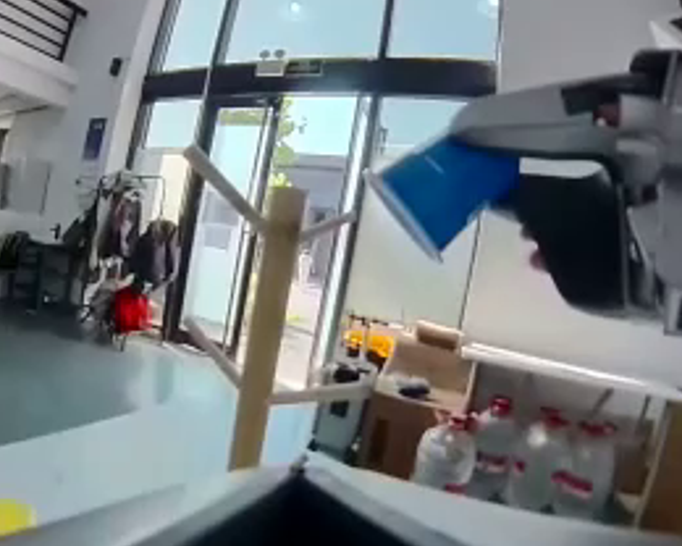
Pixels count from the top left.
> distance from camera to point (525, 6) (feet)? Digits only.
8.4
> How far away does point (428, 308) sit from the point where this was shot (feet)? Digits only.
9.7
> Could you tell me how far apart point (428, 308) and point (85, 82) really are (feet)? Digits only.
14.5
> What's the depth of point (302, 6) in this frame (feet)? Digits only.
11.1
> the depth at point (140, 342) (feet)? Digits only.
11.2
